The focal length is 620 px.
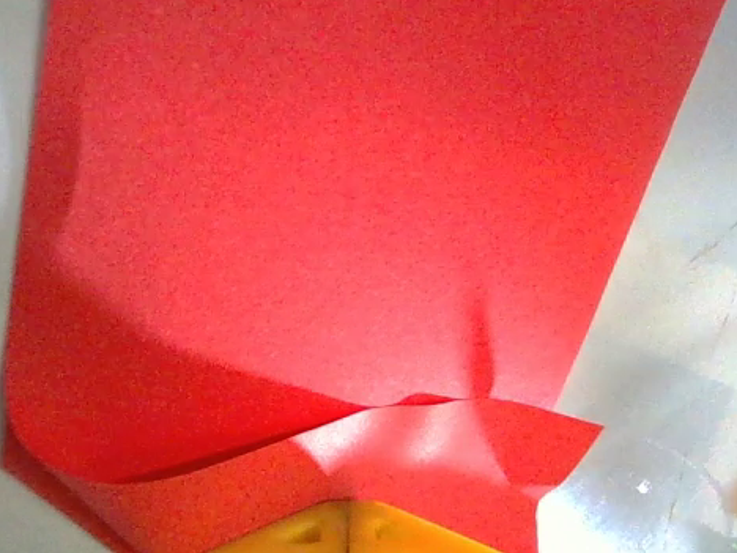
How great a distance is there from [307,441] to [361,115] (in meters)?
0.041

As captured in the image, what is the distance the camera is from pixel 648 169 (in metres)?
0.119

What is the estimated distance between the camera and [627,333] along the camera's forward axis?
13.8cm

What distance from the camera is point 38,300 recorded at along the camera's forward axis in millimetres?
52

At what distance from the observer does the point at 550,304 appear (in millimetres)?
111

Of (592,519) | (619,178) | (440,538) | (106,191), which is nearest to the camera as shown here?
(106,191)

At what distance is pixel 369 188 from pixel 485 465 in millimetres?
60

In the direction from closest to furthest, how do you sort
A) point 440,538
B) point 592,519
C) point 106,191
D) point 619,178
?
point 106,191
point 440,538
point 619,178
point 592,519

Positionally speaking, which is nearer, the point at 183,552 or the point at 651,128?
the point at 183,552

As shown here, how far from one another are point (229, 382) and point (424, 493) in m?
0.046

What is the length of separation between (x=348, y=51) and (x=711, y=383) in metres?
0.173

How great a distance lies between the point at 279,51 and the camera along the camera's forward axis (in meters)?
0.061

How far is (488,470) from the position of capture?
11.1 centimetres

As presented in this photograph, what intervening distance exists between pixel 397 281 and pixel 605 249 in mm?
54

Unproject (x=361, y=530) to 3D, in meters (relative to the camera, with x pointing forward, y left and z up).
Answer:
(0.078, 0.001, -0.033)

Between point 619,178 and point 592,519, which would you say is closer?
point 619,178

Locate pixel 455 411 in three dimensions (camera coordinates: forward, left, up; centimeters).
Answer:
(10.0, -1.4, -2.2)

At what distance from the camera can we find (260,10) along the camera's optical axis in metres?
0.059

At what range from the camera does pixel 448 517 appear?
4.24 inches

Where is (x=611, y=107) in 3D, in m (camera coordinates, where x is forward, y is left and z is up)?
(0.103, -0.039, 0.027)

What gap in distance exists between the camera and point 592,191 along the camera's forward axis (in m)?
0.108

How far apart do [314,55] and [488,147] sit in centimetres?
3.2

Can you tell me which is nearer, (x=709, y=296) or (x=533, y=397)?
(x=533, y=397)
